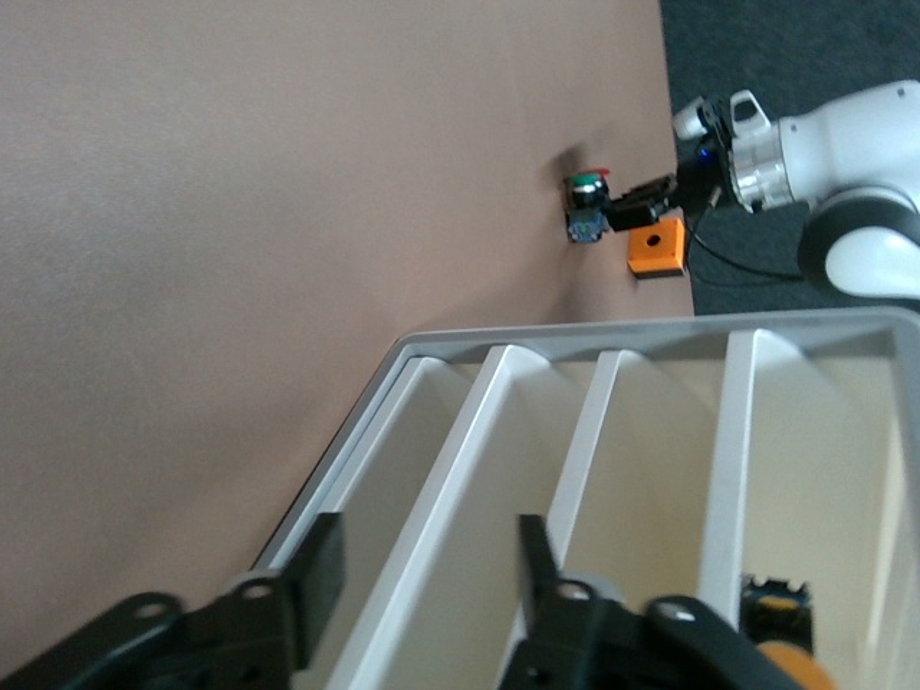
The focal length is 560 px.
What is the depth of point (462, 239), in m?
0.47
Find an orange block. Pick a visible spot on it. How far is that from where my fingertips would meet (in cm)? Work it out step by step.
Where the fingertips would meet: pixel (429, 561), depth ≈ 16.4 cm
Orange block: pixel (656, 245), depth ≈ 88.0 cm
Ahead = object depth - fingertip depth = 88.0 - 16.4 = 71.6 cm
Right of the fingertips ≈ 31.4 cm
Down from the fingertips ≈ -23.1 cm
Straight-line distance = √(ahead² + right² + down²) = √(71.6² + 31.4² + (-23.1)²) = 81.5 cm
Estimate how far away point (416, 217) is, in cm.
41.8
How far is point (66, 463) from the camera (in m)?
0.22
